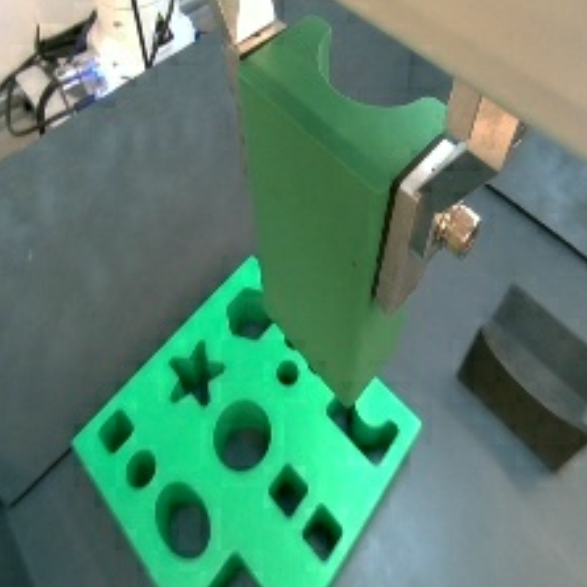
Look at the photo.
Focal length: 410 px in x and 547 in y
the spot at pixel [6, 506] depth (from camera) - 38.8 cm
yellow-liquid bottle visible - nope
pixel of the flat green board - [167, 435]
